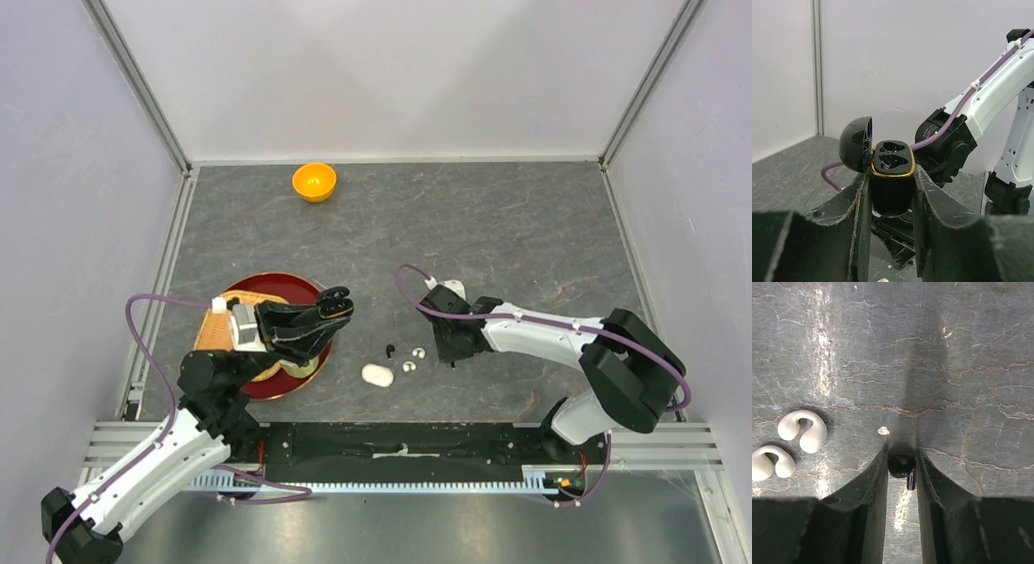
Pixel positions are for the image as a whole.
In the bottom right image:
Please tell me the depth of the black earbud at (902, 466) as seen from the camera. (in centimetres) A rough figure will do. 15 cm.
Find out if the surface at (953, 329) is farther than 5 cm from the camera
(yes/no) Yes.
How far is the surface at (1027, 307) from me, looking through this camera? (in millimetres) 106 mm.
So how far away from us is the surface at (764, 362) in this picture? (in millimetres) 127 mm.
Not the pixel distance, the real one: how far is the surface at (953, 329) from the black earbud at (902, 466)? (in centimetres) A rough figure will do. 9 cm.
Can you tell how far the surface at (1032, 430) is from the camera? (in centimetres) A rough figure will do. 14 cm.
